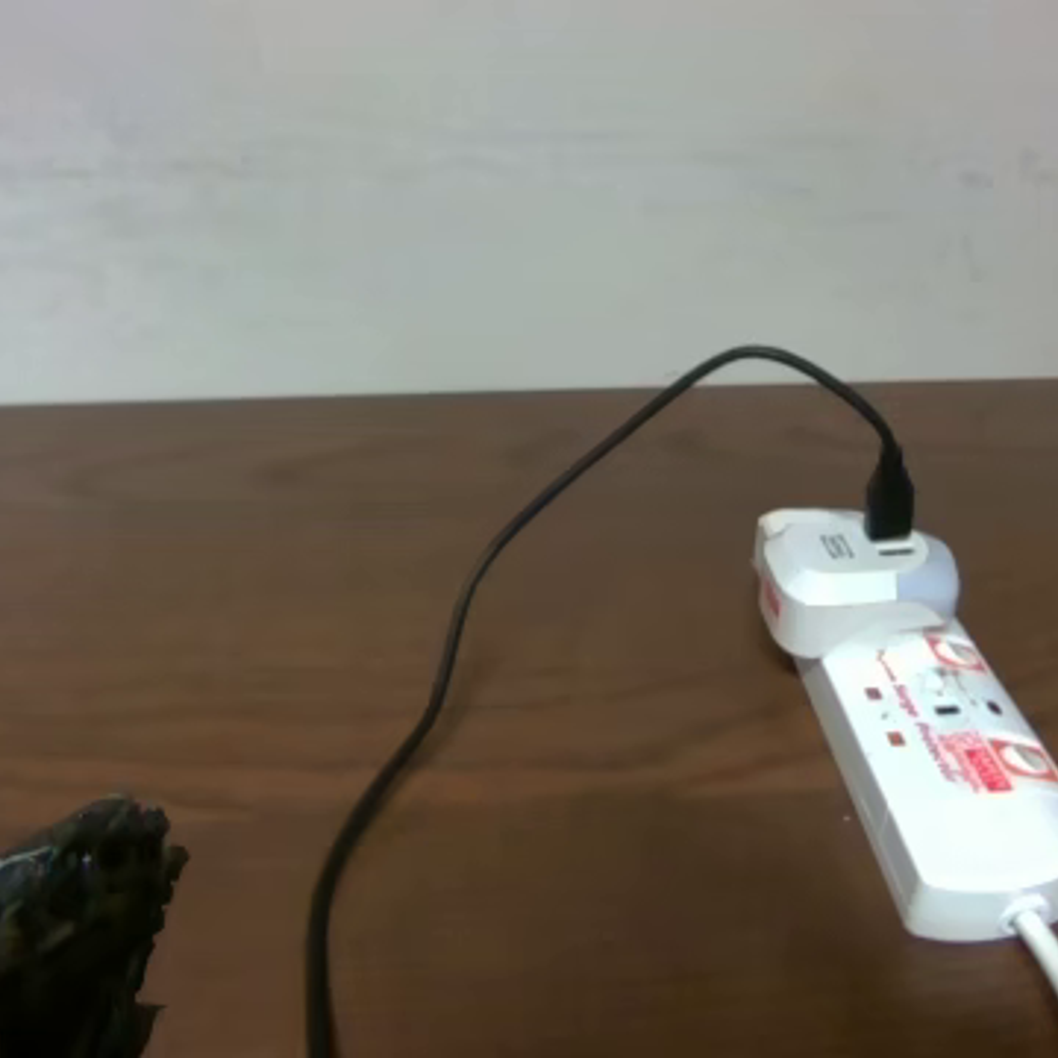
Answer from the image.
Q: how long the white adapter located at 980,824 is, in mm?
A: close to 156 millimeters
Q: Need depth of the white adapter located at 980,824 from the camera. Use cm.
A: Somewhere near 28.2 centimeters.
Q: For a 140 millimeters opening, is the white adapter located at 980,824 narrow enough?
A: yes
